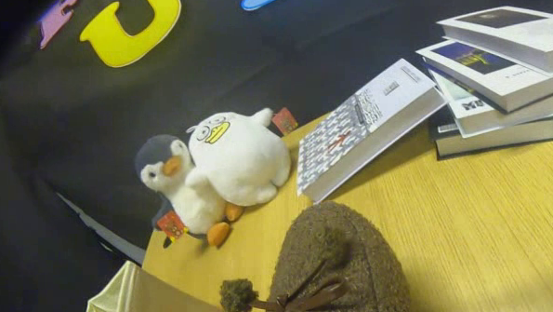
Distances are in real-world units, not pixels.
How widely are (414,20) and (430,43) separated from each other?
0.084 m

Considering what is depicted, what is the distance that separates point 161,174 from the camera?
1.681 ft

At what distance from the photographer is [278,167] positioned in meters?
0.551

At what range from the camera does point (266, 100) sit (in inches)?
31.56

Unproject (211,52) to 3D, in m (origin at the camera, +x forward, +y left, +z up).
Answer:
(0.748, 0.195, 0.310)

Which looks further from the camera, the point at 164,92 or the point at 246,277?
the point at 164,92

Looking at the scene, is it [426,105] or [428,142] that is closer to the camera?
[426,105]

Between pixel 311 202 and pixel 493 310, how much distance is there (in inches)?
12.59

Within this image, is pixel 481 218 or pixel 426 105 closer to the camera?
pixel 481 218

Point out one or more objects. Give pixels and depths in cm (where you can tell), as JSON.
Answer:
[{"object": "brown fuzzy shoe", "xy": [335, 297]}, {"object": "white duck", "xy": [242, 157], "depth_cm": 51.6}, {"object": "grey penguin", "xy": [177, 185], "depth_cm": 53.1}]

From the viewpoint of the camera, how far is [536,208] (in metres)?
0.219

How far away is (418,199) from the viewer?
333mm

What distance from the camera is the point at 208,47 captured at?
2.433ft

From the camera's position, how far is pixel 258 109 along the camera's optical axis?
0.815m

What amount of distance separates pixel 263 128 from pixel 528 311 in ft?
1.657

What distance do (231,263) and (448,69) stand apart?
473 millimetres

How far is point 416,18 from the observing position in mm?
641

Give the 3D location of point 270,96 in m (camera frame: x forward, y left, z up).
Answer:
(0.796, 0.025, 0.177)
